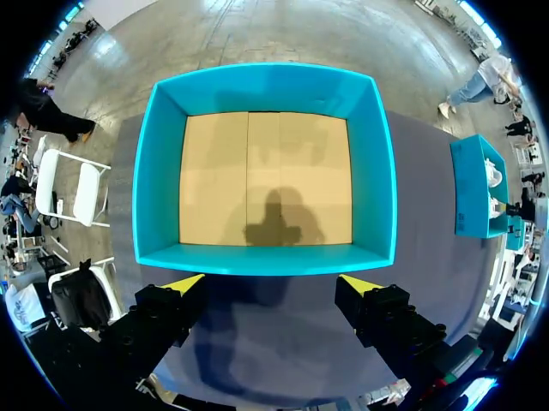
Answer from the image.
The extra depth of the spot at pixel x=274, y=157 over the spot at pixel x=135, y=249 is five inches.
